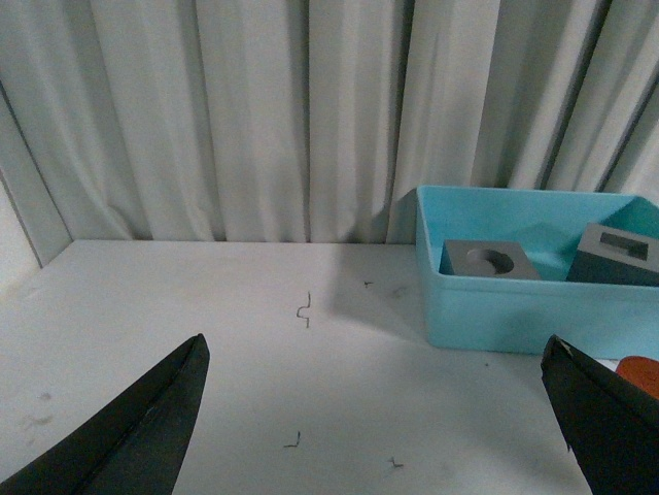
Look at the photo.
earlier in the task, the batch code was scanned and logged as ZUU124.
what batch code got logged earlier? ZUU124
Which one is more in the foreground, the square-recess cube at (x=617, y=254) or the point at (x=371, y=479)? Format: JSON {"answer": "point at (x=371, y=479)"}
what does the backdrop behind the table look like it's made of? it looks like hanging pleated fabric, like a curtain.
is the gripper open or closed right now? open, fingers wide apart
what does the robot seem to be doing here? probably moving objects into or out of the bin
